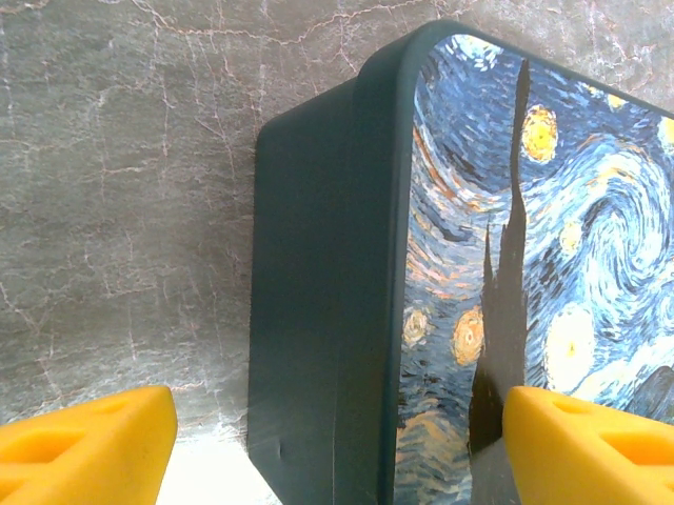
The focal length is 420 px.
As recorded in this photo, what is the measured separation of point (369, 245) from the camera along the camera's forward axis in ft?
0.250

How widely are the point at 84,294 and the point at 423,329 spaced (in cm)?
9.1

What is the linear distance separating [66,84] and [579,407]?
0.140m

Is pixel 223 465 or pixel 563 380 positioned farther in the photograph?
pixel 223 465

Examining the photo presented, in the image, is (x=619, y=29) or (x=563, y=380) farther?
(x=619, y=29)

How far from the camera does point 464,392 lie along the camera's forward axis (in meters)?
0.083

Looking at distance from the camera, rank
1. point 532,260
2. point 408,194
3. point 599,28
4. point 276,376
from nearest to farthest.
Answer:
point 408,194 → point 532,260 → point 276,376 → point 599,28

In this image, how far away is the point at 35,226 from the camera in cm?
10.5

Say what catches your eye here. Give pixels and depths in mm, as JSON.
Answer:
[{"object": "tin", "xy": [317, 264], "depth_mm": 94}]

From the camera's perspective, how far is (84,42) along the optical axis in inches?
4.24

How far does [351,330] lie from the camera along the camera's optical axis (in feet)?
0.265

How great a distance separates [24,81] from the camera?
10.2 cm

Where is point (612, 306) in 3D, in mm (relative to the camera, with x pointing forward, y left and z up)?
(112, -77, -15)

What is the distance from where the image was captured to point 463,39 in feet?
0.249

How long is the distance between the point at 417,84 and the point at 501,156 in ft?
0.083

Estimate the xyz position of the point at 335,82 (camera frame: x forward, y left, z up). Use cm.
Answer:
(14.8, -0.1, 6.1)

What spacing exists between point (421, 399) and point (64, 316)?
94 mm

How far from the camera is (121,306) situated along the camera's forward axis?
117mm
